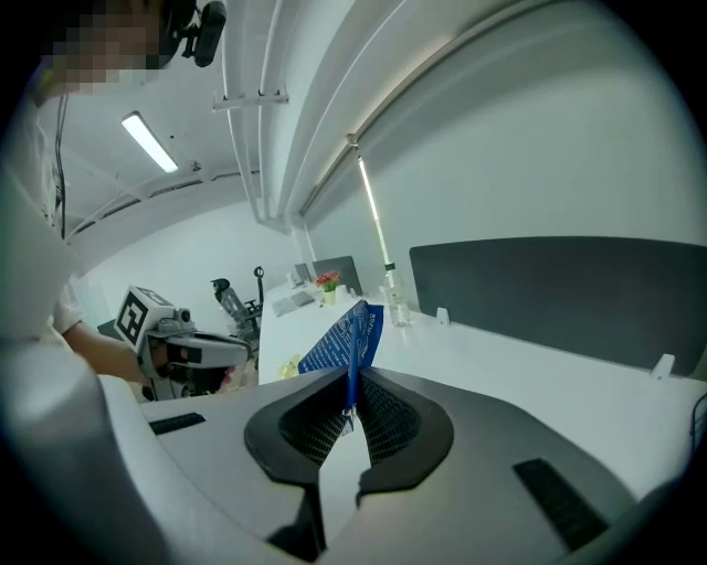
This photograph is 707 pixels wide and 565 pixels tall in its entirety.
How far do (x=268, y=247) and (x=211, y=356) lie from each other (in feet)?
10.860

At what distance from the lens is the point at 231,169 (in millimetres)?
2540

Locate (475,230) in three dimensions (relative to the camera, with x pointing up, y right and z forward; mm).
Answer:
(219, 469, 547)

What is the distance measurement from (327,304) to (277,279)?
2.483 m

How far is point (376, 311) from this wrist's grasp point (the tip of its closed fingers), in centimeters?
5.2

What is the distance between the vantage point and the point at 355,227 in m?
1.307

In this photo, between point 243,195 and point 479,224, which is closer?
point 479,224

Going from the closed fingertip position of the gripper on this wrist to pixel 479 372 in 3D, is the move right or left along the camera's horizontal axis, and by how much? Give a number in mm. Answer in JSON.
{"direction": "right", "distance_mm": 271}

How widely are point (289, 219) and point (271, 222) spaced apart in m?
0.823

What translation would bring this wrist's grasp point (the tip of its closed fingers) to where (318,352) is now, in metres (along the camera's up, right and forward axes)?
(-0.002, -0.023, 0.027)

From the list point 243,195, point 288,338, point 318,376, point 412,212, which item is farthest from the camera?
point 243,195

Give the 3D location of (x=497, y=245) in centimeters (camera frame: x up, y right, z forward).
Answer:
(8.8, 30.4, 28.7)

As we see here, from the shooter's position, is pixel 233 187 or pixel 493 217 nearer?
pixel 493 217

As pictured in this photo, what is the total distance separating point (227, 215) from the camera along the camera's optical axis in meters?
2.599

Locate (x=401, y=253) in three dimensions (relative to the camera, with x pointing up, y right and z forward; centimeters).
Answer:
(19.9, 28.2, 96.5)

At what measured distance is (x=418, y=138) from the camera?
0.573 metres

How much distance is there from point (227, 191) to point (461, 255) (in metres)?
3.952

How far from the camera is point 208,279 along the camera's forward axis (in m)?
2.526

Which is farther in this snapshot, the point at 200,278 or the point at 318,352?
the point at 200,278

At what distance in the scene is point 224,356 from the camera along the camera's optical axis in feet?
0.550

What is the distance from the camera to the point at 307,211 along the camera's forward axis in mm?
2216

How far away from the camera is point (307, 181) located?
153.4 cm

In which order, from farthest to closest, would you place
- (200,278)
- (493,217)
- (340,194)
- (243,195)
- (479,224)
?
(243,195)
(200,278)
(340,194)
(479,224)
(493,217)

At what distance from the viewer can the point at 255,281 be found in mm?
2913

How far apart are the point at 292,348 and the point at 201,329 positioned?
3.323 metres

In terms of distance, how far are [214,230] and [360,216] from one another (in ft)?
9.881

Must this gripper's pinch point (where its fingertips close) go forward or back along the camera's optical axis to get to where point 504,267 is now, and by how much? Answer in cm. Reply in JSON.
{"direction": "forward", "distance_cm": 18.2}
